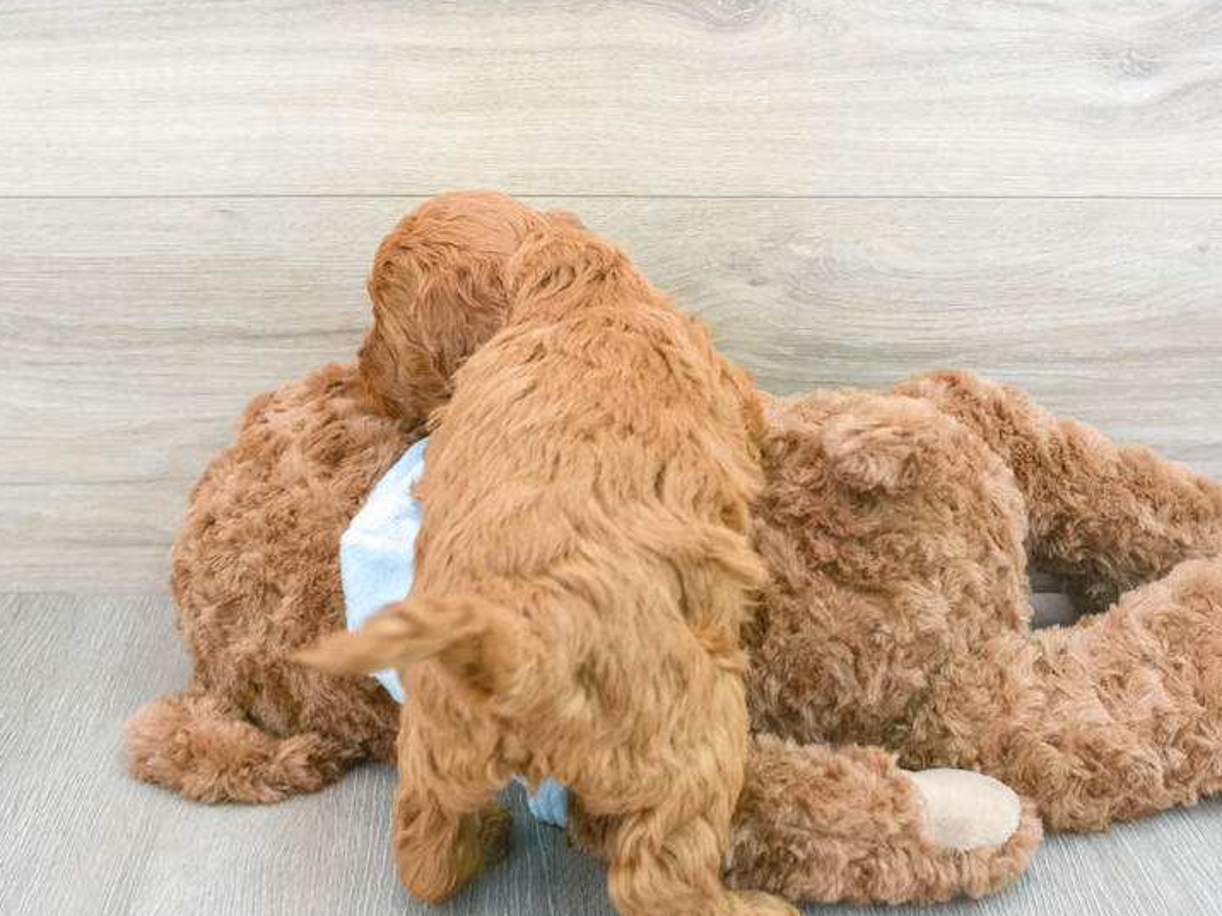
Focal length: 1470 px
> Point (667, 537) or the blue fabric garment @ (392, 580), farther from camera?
the blue fabric garment @ (392, 580)
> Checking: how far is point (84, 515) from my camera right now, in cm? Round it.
82 cm
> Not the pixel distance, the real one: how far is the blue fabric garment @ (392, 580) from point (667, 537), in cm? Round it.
14 cm
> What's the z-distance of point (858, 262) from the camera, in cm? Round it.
75 cm
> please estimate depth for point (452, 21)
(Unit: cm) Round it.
72 cm
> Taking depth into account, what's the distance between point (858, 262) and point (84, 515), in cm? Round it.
45 cm
